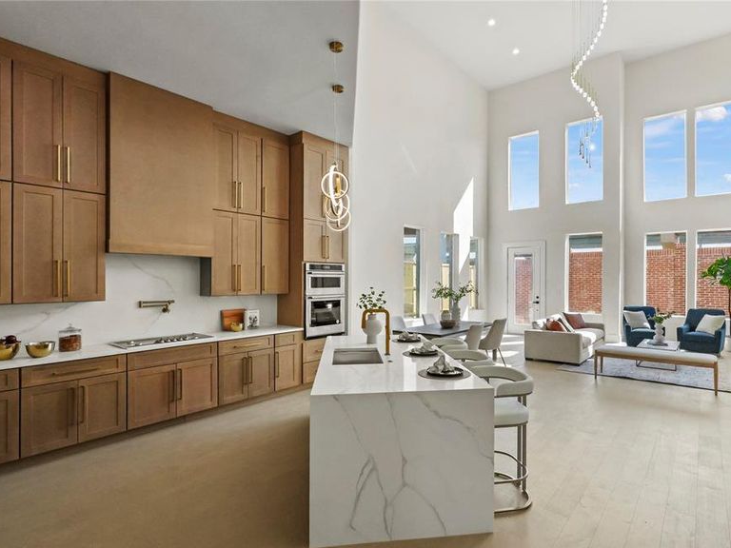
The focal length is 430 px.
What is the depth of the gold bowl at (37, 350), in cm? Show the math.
Edges: (24, 347), (55, 344)
Real size ≈ 22.9 cm
Size in the image = √((55 - 24)² + (347 - 344)²) = 31 px
Distance from the camera = focal length · real size / size in the image = 430 · 22.9 / 31 = 317.6 cm
